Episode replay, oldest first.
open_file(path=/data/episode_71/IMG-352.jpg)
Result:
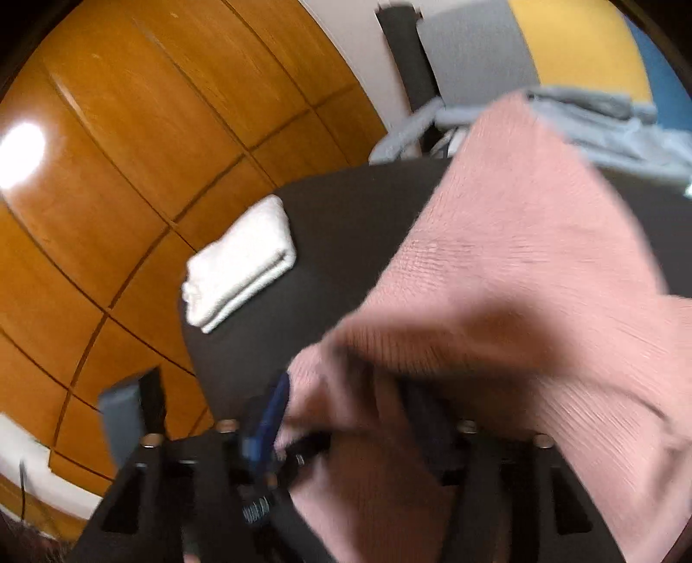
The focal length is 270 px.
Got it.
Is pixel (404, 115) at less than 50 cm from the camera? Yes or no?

no

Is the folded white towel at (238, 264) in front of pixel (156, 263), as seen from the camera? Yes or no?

yes

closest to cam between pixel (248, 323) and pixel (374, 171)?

pixel (248, 323)

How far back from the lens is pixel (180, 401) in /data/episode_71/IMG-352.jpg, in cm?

91.6 cm

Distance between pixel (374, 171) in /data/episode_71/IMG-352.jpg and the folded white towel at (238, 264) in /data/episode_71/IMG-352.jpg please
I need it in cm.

31.6 cm

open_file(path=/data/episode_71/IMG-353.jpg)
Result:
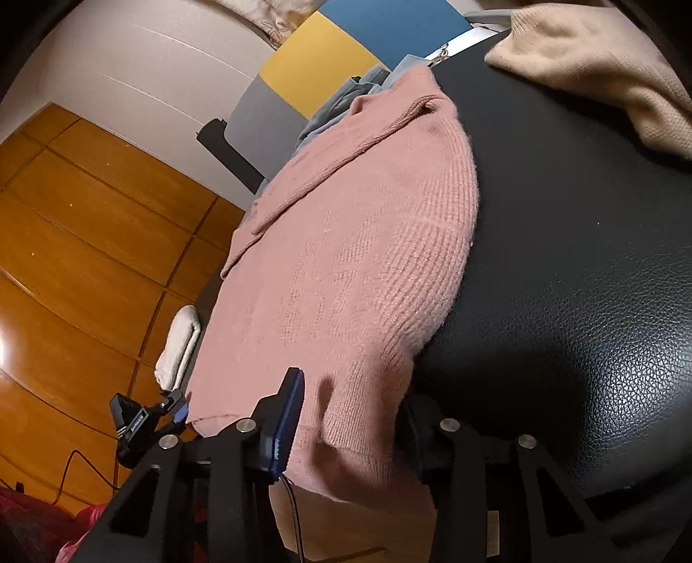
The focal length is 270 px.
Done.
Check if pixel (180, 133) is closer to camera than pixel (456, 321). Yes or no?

no

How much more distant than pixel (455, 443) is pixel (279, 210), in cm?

31.4 cm

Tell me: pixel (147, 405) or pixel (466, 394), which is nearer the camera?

pixel (466, 394)

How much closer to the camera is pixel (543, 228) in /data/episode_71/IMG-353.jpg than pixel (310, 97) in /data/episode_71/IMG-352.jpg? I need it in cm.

83.3 cm

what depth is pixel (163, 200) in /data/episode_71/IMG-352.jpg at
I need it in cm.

69.6 cm

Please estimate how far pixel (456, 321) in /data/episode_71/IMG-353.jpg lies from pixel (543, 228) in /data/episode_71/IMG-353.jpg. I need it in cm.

6.4 cm

